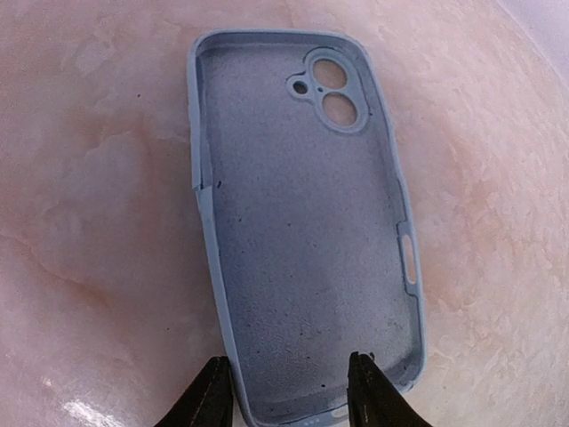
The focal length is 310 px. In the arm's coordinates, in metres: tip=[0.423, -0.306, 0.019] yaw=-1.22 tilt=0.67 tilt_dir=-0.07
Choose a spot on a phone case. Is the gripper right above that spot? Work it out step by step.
Phone case: at (300, 191)
Going straight down, the gripper lands at: (280, 361)
Offset right in the image ≈ 0.009 m
Offset up in the image ≈ 0.060 m
Image right, in the arm's axes = (cos(yaw), sin(yaw)) = (cos(-1.22), sin(-1.22)) = (0.344, -0.939)
Image up, in the arm's axes = (-sin(yaw), cos(yaw)) = (0.939, 0.344)
Move = offset right × image right + offset up × image up = 0.009 × (0.344, -0.939) + 0.060 × (0.939, 0.344) = (0.059, 0.012) m
Target = tip + move = (0.423, -0.306) + (0.059, 0.012) = (0.482, -0.294) m
Length of the move = √(0.059² + 0.012²) = 0.060 m
Lined up (within 0.02 m)? 0.060 ≥ 0.02, so no
